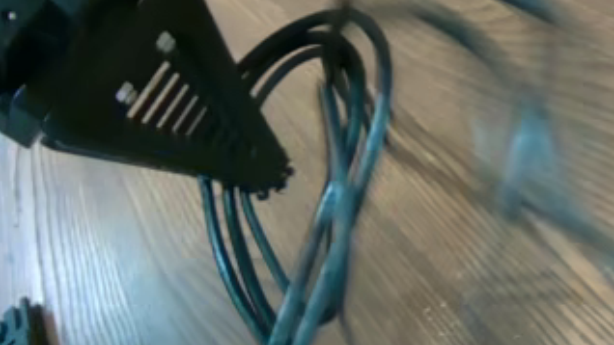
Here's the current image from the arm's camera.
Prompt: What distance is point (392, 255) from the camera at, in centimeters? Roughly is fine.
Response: 43 cm.

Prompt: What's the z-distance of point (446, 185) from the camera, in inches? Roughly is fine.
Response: 17 in.

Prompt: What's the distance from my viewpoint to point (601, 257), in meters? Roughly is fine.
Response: 0.34 m.

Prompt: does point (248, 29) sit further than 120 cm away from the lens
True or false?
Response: False.

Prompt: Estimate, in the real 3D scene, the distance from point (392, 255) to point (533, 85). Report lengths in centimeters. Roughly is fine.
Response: 16 cm.

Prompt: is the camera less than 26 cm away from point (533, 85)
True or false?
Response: False.

